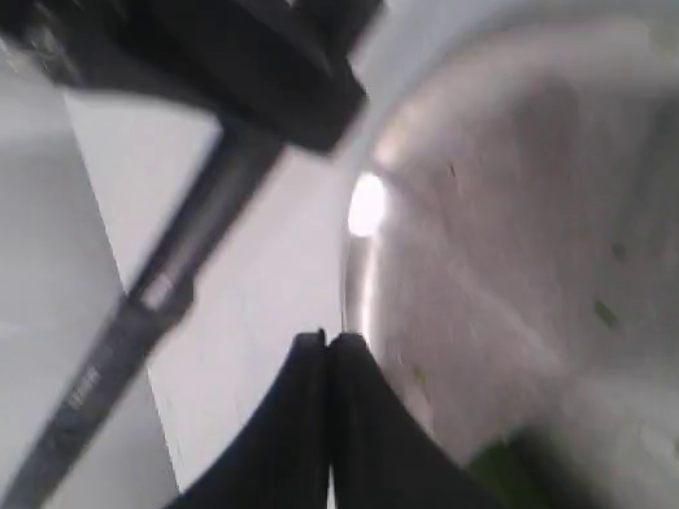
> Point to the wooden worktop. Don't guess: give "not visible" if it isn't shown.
not visible
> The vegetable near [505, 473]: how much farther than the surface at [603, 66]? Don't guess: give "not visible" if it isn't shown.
The front-to-back separation from the surface at [603, 66] back to the vegetable near [505, 473] is 63 mm.
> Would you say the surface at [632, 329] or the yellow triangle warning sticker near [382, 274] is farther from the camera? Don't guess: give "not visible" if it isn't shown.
not visible
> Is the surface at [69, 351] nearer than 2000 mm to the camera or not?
Yes.
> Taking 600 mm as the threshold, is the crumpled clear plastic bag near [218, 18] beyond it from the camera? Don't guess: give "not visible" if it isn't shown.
not visible
